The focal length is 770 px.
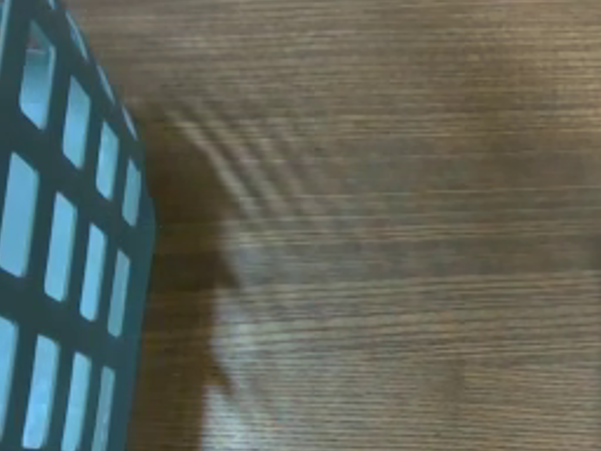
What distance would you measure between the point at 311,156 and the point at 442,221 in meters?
0.060

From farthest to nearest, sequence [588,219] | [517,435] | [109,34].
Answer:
[109,34]
[588,219]
[517,435]

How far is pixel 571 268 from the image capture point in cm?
27.4

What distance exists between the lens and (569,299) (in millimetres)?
270

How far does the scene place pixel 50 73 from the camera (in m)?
0.209

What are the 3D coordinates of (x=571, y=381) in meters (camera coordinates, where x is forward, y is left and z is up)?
(0.260, -0.097, -0.056)

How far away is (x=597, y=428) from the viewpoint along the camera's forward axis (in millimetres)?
252

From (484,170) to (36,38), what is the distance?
0.161 m

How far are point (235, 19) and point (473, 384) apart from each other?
183 millimetres

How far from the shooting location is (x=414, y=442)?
265 millimetres

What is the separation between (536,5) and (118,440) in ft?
0.769

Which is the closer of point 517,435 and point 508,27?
point 517,435

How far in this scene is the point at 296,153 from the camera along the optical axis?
0.314 meters

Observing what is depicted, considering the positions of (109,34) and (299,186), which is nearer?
(299,186)

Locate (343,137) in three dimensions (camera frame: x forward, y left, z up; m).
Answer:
(0.312, -0.019, 0.035)

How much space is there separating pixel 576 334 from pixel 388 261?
0.076 metres

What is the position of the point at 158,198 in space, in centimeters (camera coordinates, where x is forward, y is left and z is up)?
(32.0, 5.3, 1.0)

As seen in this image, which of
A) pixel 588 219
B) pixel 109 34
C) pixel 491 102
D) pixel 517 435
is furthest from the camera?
pixel 109 34

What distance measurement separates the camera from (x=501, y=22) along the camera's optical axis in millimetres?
316

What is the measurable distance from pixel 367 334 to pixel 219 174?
8.9cm

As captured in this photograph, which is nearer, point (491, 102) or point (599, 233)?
point (599, 233)

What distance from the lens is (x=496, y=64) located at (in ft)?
1.016

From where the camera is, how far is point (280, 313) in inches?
11.53
